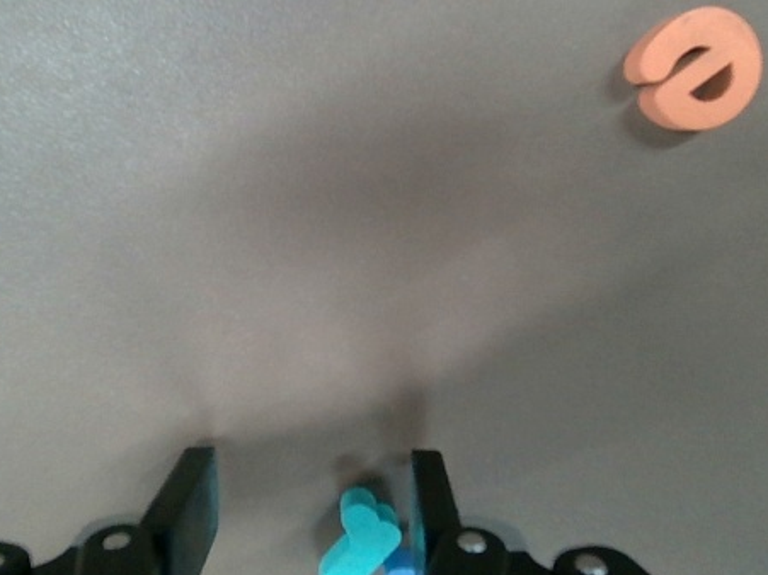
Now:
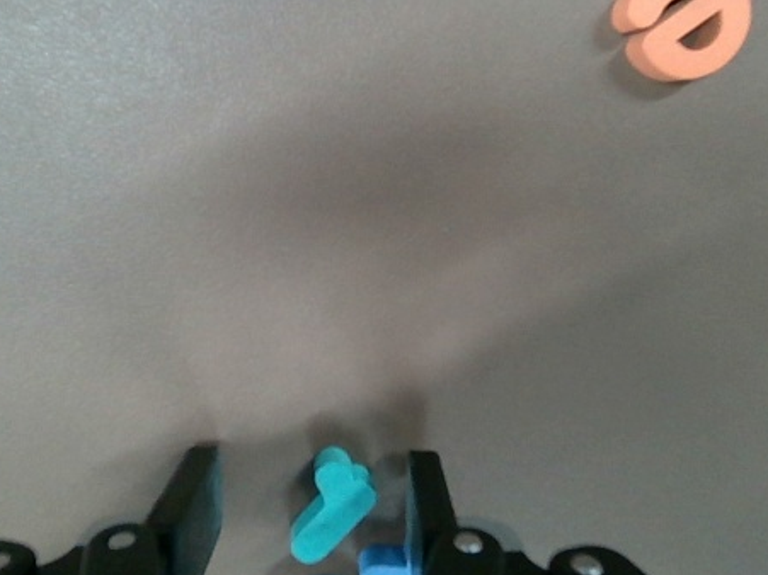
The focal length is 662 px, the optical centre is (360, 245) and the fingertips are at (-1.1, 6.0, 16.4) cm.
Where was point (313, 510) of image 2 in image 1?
[339, 549]
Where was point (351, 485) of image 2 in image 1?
[377, 526]
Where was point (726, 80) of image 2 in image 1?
[737, 129]
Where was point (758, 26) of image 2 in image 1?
out of view
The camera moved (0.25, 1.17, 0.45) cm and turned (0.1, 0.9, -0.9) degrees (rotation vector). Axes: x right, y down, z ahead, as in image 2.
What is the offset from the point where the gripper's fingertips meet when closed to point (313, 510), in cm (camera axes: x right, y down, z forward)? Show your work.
In image 1: (339, 549)
Lens distortion: small
Without the rotation = (339, 549) rotated by (-0.1, -0.9, 0.9) degrees = (324, 550)
Disparity in y = 550 - 510 = 40 px
Pixels from centre = 550 - 245 = 305 px
Depth = (focal length * move down - pixels from centre * move ahead) / disparity = (662 * 1.17 - 305 * 0.45) / 40 = (774.54 - 137.25) / 40 = 637.29 / 40 = 15.9 cm
Right of the camera = (x - centre x) * depth / focal length = (313 - 360) * 15.9 / 662 = -1.1 cm
Down from the camera = (y - centre y) * depth / focal length = (510 - 245) * 15.9 / 662 = 6.4 cm
From the fingertips = (right, down, depth) - fingertips = (-1.1, 6.4, 15.9) - (-1.1, 6.0, 16.4) = (0.0, 0.4, -0.5) cm
Between the fingers? yes
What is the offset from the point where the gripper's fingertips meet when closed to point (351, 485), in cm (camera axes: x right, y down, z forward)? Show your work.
In image 1: (377, 526)
Lens distortion: small
Without the rotation = (377, 526) rotated by (-0.1, -0.9, 0.9) degrees = (362, 527)
Disparity in y = 527 - 485 = 42 px
Pixels from centre = 527 - 245 = 282 px
Depth = (focal length * move down - pixels from centre * move ahead) / disparity = (662 * 1.17 - 282 * 0.45) / 42 = (774.54 - 126.9) / 42 = 647.64 / 42 = 15.4 cm
Right of the camera = (x - centre x) * depth / focal length = (351 - 360) * 15.4 / 662 = -0.2 cm
Down from the camera = (y - centre y) * depth / focal length = (485 - 245) * 15.4 / 662 = 5.6 cm
From the fingertips = (right, down, depth) - fingertips = (-0.2, 5.6, 15.4) - (-1.1, 6.0, 16.4) = (0.9, -0.4, -1.0) cm
Between the fingers? yes
